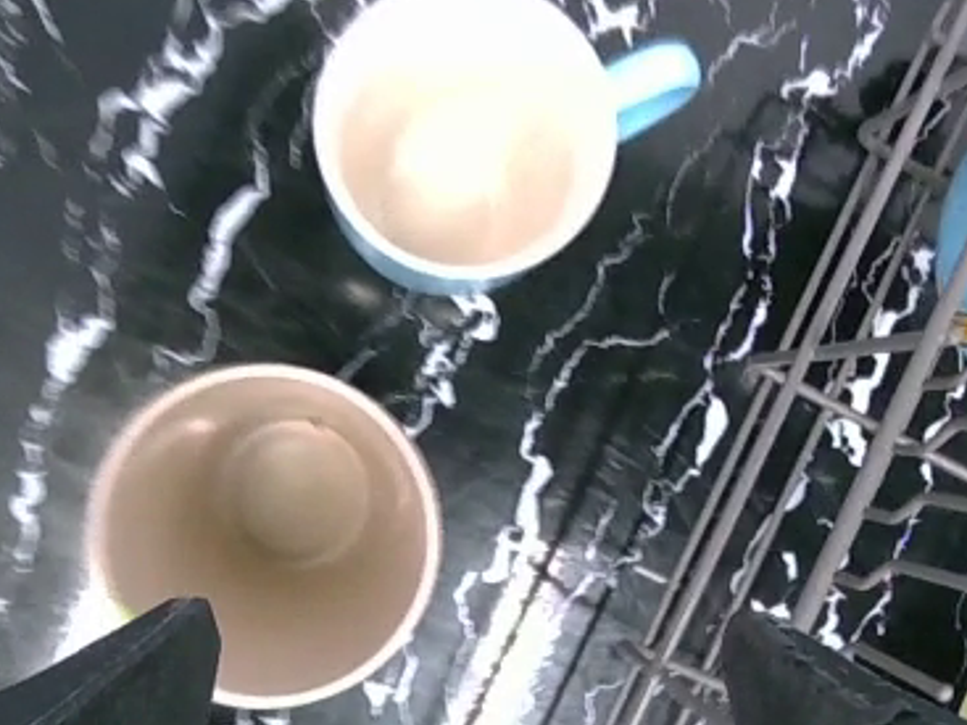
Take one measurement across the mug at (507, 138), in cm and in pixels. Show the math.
Real size ≈ 8.2 cm
Endpoints: (359, 16), (593, 209)
Size in the image = √((593 - 359)² + (209 - 16)²) = 303 px
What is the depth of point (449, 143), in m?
0.376
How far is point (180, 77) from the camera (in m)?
0.369
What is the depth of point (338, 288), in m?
0.382
